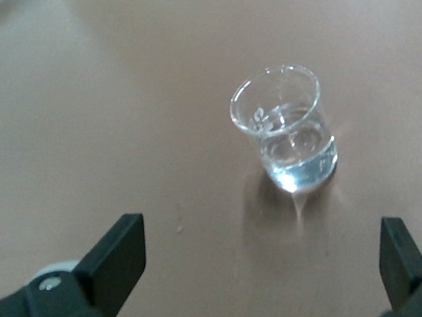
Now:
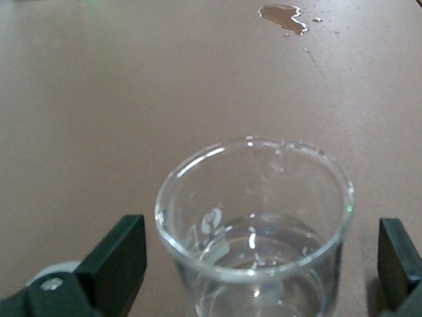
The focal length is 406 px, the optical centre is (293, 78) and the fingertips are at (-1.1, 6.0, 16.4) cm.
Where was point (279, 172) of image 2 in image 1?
[285, 82]
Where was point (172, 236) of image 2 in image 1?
[243, 125]
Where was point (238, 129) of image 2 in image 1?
[263, 54]
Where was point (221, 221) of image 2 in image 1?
[264, 113]
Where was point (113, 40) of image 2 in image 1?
[151, 3]
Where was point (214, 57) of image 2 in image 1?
out of view
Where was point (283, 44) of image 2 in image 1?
out of view
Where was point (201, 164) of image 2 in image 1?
[244, 91]
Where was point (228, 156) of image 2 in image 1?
[257, 82]
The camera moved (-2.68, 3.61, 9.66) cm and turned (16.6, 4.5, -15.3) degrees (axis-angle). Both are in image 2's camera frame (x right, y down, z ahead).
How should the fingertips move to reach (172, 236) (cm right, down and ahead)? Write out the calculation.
In image 1: (243, 125)
Lens distortion: small
Without the rotation = (243, 125) rotated by (-16.6, -4.5, 15.3) degrees = (177, 231)
Parallax in x = 177 − 172 = 5 px, too small to triangulate
Estimated depth ≈ 15.5 cm
Right of the camera = (x − centre x) × depth ÷ focal length = (172 − 293) × 15.5 ÷ 406 = -4.6 cm
Down from the camera = (y − centre y) × depth ÷ focal length = (236 − 78) × 15.5 ÷ 406 = 6.0 cm
From the fingertips = (right, down, depth) − fingertips = (-4.6, 6.0, 15.5) − (-1.1, 6.0, 16.4) = (-3.5, 0.0, -0.9) cm
Between the fingers? maybe
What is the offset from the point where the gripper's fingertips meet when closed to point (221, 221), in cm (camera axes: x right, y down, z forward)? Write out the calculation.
In image 1: (264, 113)
Lens distortion: small, but the shift is too small to rely on once the turn is undone
Estimated depth ≈ 17.0 cm
Right of the camera = (x − centre x) × depth ÷ focal length = (221 − 293) × 17.0 ÷ 406 = -3.0 cm
Down from the camera = (y − centre y) × depth ÷ focal length = (221 − 78) × 17.0 ÷ 406 = 6.0 cm
From the fingertips = (right, down, depth) − fingertips = (-3.0, 6.0, 17.0) − (-1.1, 6.0, 16.4) = (-1.9, 0.0, 0.6) cm
Between the fingers? maybe
